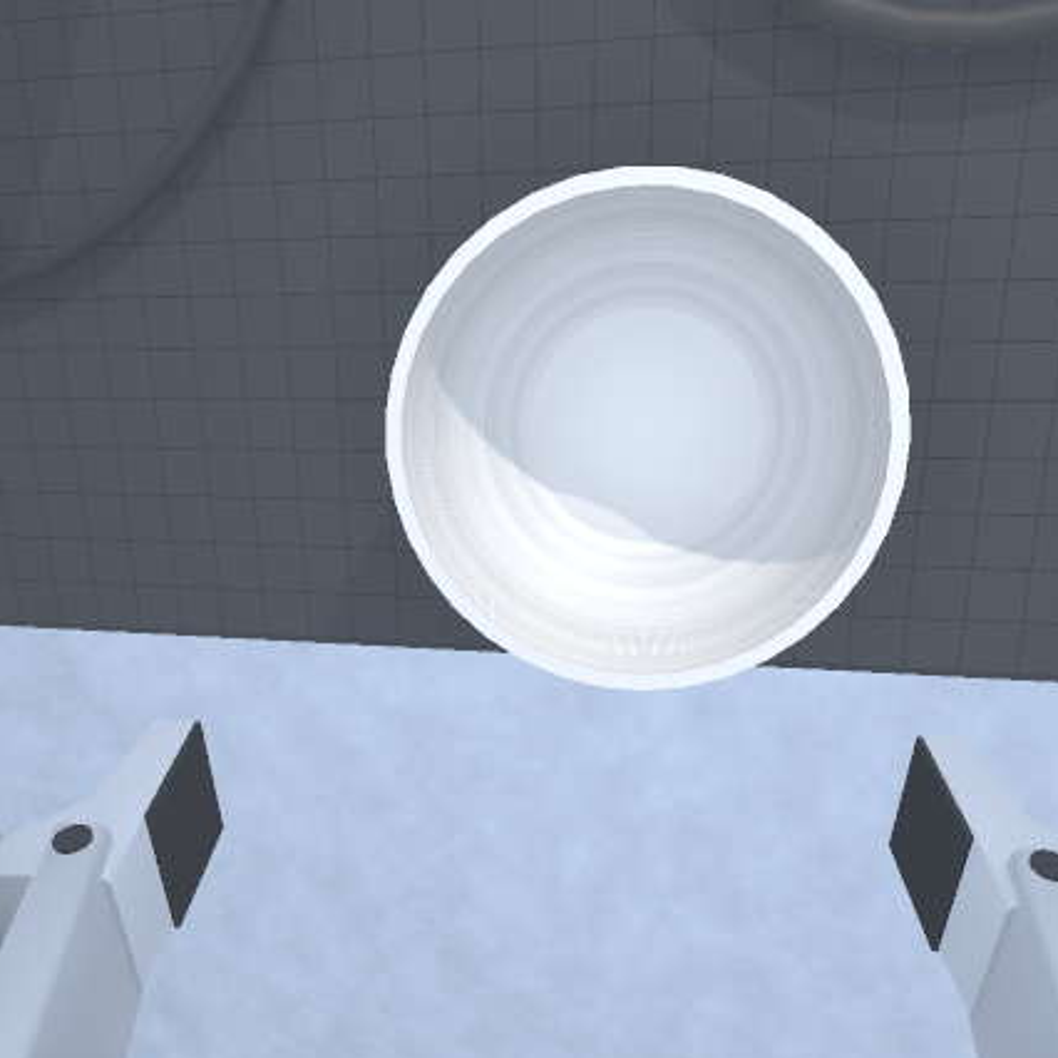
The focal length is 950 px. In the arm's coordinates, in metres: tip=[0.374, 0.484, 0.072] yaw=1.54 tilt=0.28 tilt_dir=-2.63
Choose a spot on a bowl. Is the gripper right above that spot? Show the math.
Bowl: pixel (646, 428)
Spot straight below the gripper: (586, 679)
Error right in the image ≈ 0.009 m
Error up in the image ≈ 0.044 m
Image right, in the arm's axes = (cos(yaw), sin(yaw)) = (cos(1.54), sin(1.54)) = (0.031, 1.000)
Image up, in the arm's axes = (-sin(yaw), cos(yaw)) = (-1.000, 0.031)
Move = error right × image right + error up × image up = 0.009 × (0.031, 1.000) + 0.044 × (-1.000, 0.031) = (-0.044, 0.010) m
Goal = tip + move = (0.374, 0.484) + (-0.044, 0.010) = (0.330, 0.494) m
Length of the move = √((-0.044)² + 0.010²) = 0.045 m
Lined up (within 0.02 m)? 0.045 ≥ 0.02, so no
